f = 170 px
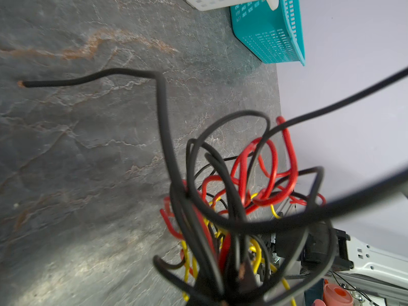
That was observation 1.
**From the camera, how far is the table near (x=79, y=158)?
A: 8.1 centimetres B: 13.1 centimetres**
B

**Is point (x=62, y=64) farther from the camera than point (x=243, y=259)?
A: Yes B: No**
A

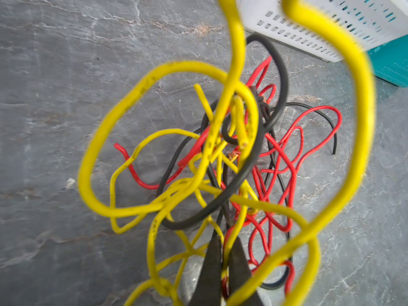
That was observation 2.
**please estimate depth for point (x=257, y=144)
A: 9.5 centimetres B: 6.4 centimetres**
B

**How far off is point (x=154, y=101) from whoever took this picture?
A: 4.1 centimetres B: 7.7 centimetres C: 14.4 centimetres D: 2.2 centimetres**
C

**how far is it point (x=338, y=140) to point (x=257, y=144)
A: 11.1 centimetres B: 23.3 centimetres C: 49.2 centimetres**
B

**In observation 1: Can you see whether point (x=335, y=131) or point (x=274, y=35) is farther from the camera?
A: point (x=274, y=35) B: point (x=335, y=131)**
B

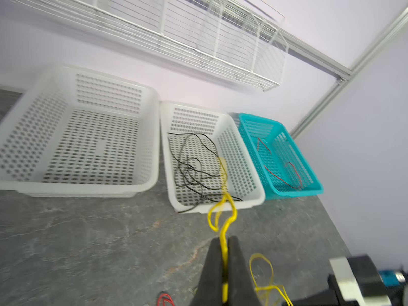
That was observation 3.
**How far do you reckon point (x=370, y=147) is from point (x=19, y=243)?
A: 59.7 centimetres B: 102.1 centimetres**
B

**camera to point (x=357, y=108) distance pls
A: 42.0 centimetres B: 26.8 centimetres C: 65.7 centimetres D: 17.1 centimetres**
C

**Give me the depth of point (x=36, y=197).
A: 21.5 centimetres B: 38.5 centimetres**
B

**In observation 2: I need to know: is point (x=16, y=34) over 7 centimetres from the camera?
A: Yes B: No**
A

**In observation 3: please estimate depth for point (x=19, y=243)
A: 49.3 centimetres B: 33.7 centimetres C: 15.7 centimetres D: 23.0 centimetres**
B

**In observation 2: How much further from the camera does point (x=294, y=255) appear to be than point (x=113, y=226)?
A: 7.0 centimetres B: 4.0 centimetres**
B

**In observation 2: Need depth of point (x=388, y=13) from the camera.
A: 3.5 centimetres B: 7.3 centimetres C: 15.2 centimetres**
C

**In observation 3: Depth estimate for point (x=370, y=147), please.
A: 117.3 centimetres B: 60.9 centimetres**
B

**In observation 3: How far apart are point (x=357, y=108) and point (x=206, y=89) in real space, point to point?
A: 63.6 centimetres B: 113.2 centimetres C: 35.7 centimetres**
A

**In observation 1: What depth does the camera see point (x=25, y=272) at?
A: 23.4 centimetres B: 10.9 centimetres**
B

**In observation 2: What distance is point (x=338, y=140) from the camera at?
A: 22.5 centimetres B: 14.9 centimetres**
A

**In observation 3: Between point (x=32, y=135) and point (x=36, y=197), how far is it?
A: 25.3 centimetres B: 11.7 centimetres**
B

